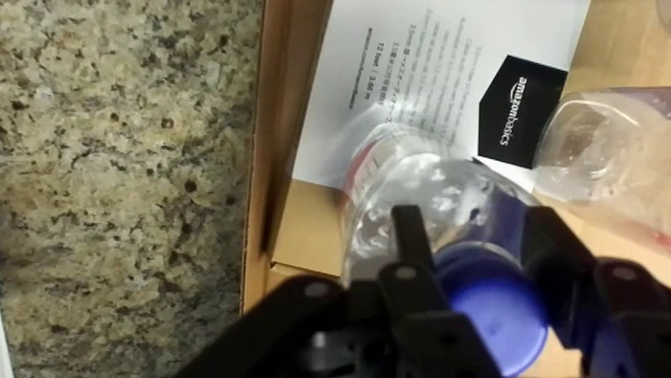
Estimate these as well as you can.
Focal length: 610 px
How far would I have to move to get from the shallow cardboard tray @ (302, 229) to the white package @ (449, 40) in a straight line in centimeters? 12.4
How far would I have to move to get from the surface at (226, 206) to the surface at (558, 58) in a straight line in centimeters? 19.7
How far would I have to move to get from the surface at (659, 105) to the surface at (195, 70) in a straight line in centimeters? 22.9
